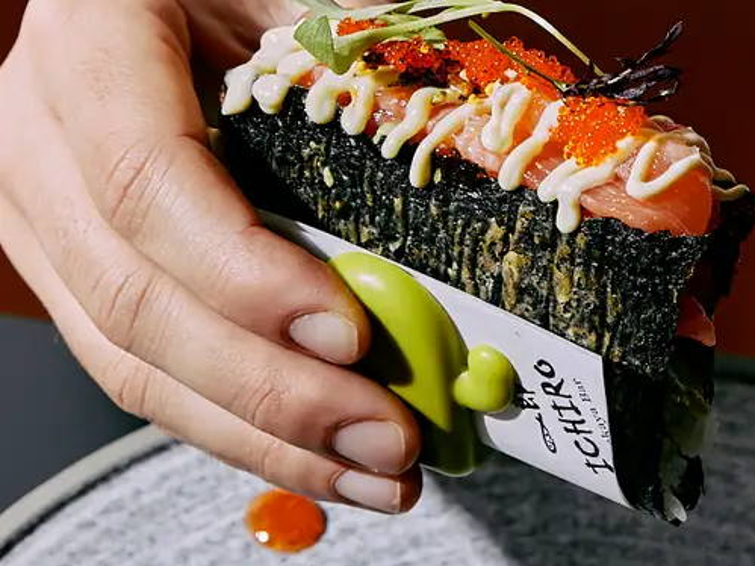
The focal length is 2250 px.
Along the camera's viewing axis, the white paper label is 38.6 centimetres out.
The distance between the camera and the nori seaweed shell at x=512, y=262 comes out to 37.9 centimetres.
